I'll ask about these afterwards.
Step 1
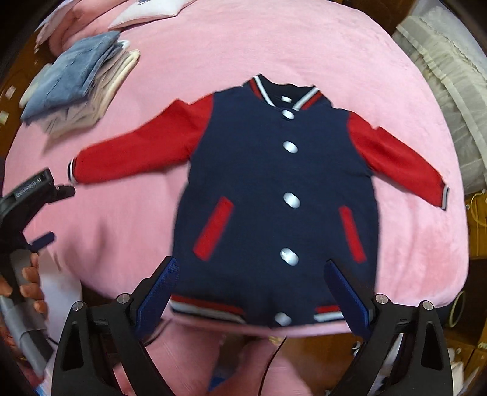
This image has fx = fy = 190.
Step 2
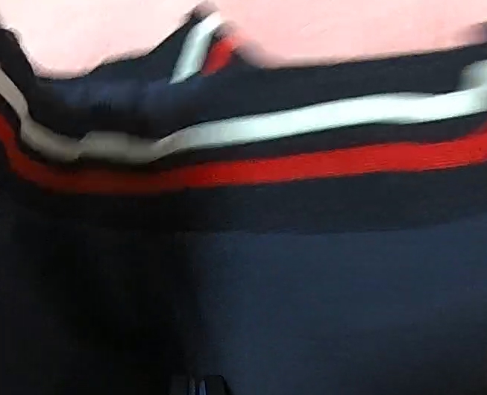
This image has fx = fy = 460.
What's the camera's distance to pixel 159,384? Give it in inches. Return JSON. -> {"result_in": 4.9}
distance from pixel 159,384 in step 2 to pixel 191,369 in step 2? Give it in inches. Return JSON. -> {"result_in": 0.5}
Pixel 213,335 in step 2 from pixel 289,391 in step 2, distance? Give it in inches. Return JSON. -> {"result_in": 1.1}
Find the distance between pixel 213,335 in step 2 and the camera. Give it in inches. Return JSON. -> {"result_in": 4.8}
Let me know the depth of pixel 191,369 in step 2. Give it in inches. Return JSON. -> {"result_in": 4.8}
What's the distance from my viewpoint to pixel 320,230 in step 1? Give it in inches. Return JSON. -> {"result_in": 13.3}
